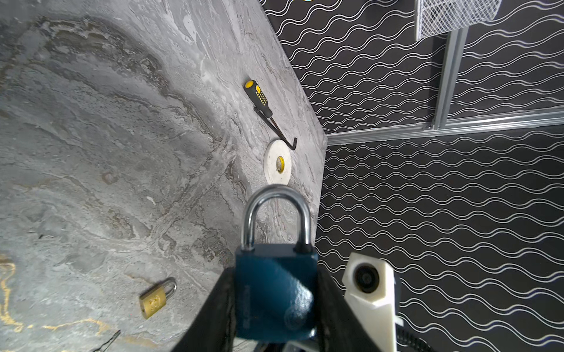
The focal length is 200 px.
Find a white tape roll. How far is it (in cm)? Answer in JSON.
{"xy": [277, 163], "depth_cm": 49.4}
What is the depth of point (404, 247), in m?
0.607
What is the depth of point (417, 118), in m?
0.713
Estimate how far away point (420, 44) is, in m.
0.512
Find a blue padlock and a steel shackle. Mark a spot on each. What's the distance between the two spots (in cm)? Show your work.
Blue padlock: at (275, 269), depth ≈ 8.2 cm
Steel shackle: at (275, 191), depth ≈ 9.2 cm
Gap in the image plane ≈ 2.9 cm
Depth gap = 9.2 - 8.2 = 1.0 cm
Straight-line distance = √(gap in the image plane² + depth gap²) = √(2.9² + 1.0²) = 3.1 cm
